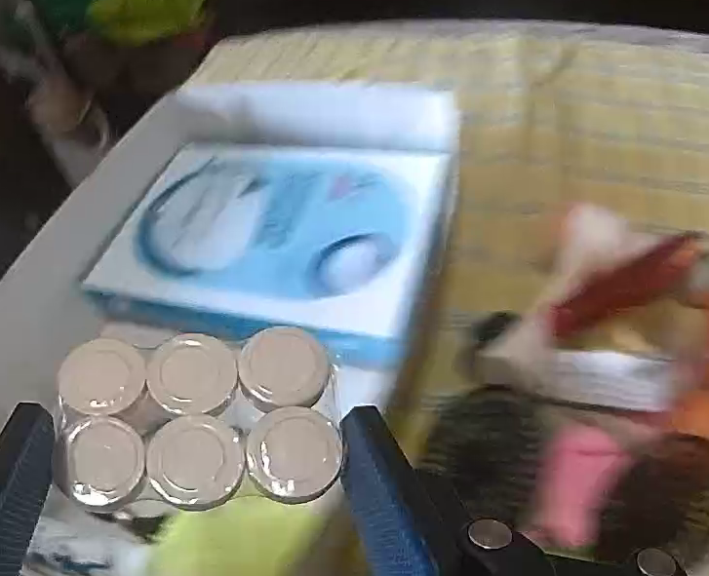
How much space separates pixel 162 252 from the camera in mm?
323

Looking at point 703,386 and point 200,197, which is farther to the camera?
point 200,197

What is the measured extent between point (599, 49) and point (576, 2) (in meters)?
0.50

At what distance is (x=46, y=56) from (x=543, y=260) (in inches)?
46.36

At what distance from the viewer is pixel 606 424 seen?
22.0 centimetres

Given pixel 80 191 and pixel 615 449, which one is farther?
pixel 80 191

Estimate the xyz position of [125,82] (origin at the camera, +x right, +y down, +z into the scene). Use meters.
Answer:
(-0.553, -0.516, 1.350)

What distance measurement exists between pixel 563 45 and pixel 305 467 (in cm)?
47.7

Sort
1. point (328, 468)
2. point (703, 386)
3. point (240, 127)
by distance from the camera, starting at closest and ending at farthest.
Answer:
point (328, 468) → point (703, 386) → point (240, 127)

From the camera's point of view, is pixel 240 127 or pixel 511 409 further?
pixel 240 127

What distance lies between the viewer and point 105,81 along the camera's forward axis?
133.8 cm

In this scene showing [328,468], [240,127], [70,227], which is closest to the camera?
[328,468]

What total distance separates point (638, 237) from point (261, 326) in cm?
19.5

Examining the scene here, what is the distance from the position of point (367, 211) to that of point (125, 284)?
138 mm

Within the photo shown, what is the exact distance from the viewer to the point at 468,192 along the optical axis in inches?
14.42

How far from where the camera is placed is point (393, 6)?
961mm

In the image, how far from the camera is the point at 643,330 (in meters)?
0.22

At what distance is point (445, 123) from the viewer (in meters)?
0.32

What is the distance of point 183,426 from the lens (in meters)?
0.12

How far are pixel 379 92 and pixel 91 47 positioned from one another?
124.6 centimetres

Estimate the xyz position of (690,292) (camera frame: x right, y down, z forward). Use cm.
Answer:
(17.0, 0.4, 26.6)

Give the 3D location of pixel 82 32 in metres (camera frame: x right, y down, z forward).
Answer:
(-0.645, -0.638, 1.273)

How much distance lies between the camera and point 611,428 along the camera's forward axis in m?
0.22
